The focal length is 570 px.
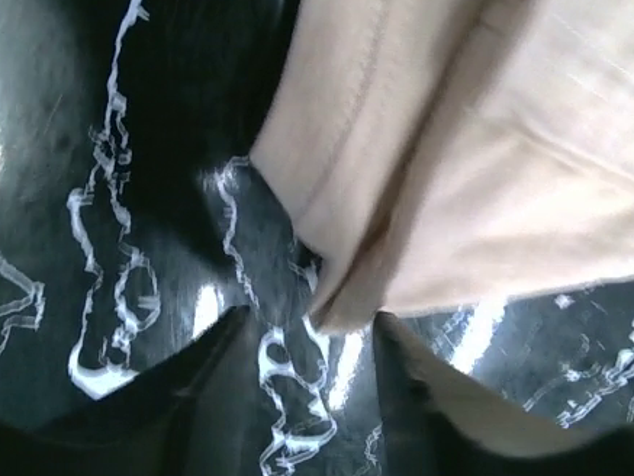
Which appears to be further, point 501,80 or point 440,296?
point 440,296

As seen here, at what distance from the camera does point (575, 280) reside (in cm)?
17.6

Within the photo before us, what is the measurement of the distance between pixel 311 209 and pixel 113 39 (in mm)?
57

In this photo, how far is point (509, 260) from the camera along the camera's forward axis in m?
0.164

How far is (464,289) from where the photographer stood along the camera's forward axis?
0.164 m

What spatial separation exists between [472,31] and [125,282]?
103mm

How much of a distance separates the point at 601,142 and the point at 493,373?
0.115m

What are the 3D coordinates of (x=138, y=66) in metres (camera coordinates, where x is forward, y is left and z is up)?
(0.114, 0.036, 0.035)

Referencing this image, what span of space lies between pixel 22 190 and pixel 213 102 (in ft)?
0.150

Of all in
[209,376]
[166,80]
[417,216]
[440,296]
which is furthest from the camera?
[440,296]

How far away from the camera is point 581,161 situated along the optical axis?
14.6 centimetres

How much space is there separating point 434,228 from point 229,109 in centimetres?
5.9

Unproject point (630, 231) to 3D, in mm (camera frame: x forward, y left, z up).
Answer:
(176, -99, 2)

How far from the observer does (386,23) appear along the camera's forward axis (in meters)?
0.114

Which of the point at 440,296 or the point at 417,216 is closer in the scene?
the point at 417,216

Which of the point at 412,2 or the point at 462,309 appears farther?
the point at 462,309

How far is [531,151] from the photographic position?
0.447ft

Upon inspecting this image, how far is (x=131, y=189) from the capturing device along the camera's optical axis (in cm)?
13.0

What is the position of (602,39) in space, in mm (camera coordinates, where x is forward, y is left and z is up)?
(127, -65, 45)

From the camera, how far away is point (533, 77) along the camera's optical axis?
0.124m

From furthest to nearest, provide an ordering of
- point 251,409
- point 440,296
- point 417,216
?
point 251,409 → point 440,296 → point 417,216

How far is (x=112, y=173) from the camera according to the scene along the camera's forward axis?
0.414 feet
